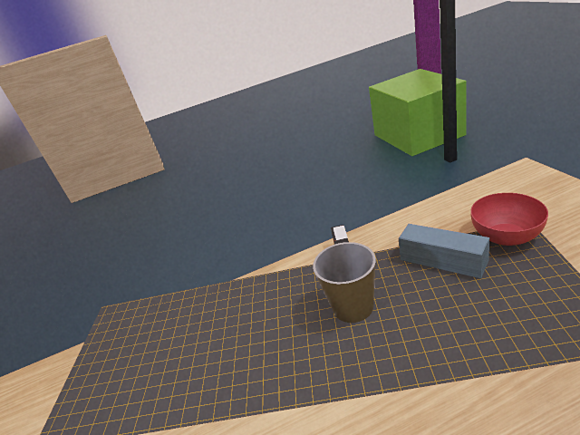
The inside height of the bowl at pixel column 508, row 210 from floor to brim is 4.1 centimeters.
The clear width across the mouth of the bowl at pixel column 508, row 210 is 9.4 centimeters.
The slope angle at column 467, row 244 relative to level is 0°.
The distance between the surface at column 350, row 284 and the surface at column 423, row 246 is 14.9 centimeters.
